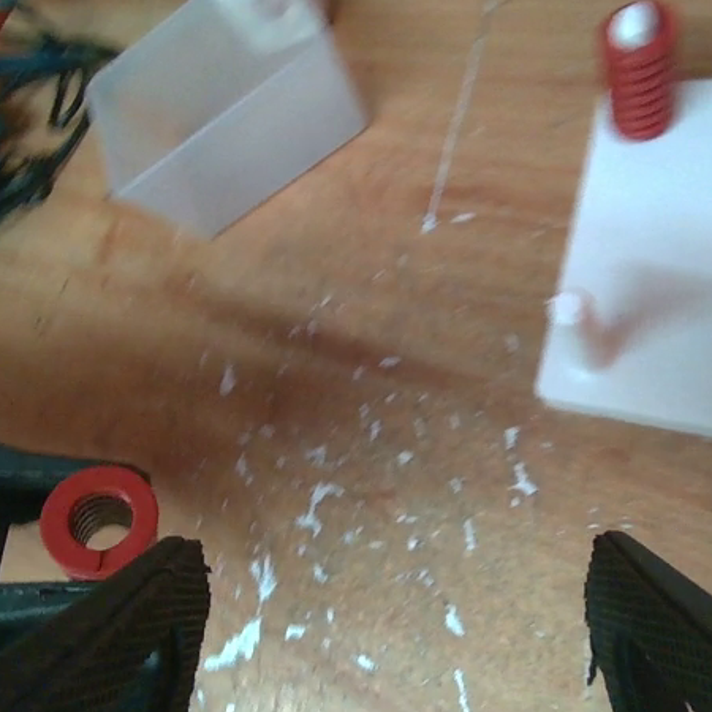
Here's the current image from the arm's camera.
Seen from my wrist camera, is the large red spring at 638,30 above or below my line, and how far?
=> Just 3.0 in up.
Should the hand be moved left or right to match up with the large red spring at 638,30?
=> Right.
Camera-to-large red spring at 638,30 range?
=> Looks like 9.2 in.
